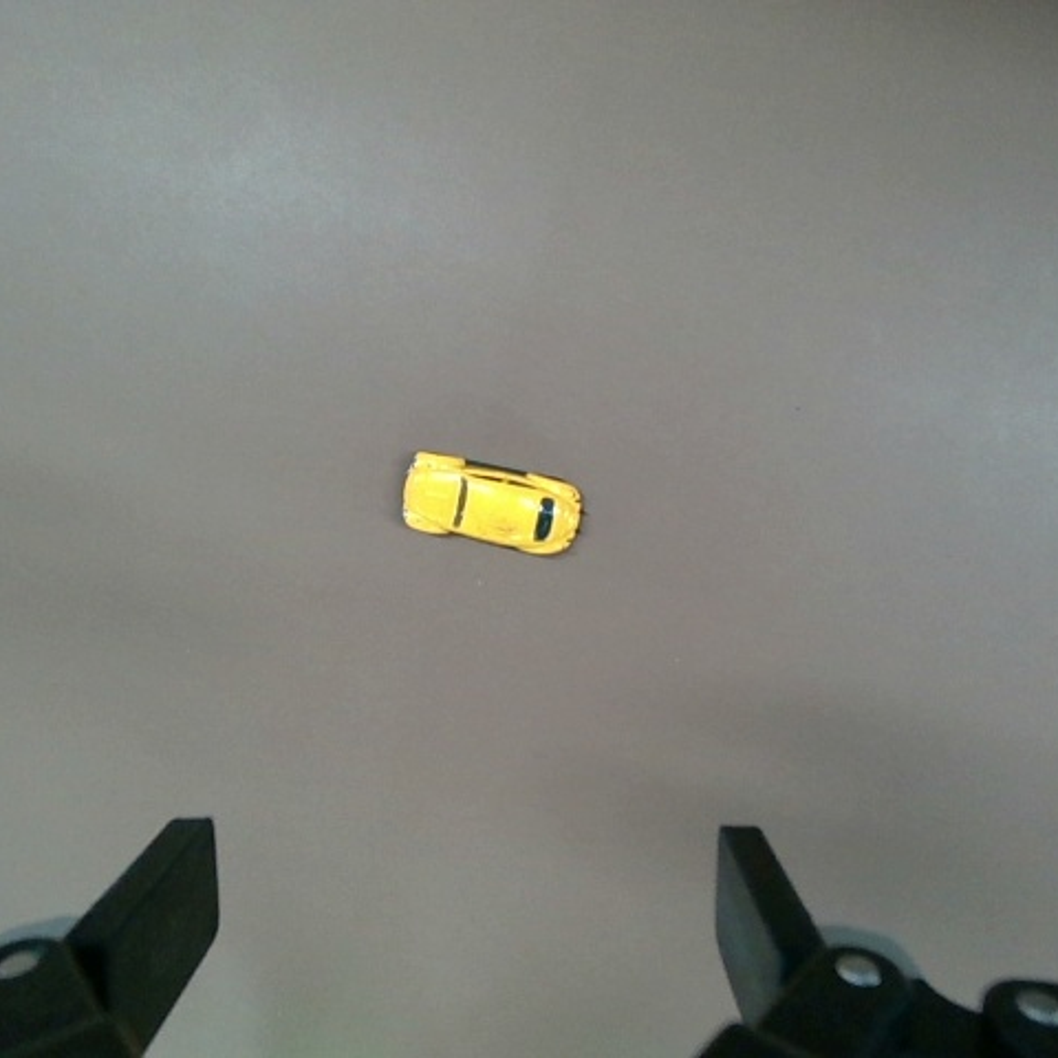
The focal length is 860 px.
longest dimension the car
Answer in centimetres. Answer in a sentence. Lengthwise, the car comes in at around 10.5 centimetres.
How much jaw opening does the car require (centimetres)? Answer in a sentence. Side to side, the width of the car is about 4.4 centimetres.
